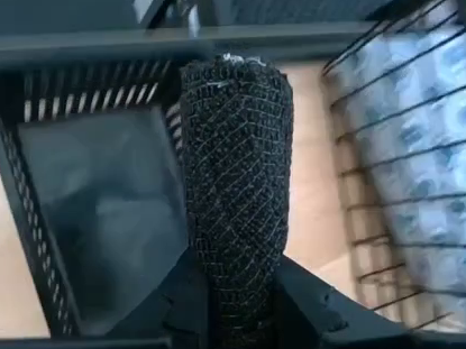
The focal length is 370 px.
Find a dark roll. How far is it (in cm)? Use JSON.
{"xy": [237, 106], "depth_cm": 7.6}
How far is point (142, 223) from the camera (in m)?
0.211
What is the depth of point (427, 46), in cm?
24.0
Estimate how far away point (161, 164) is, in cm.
22.1
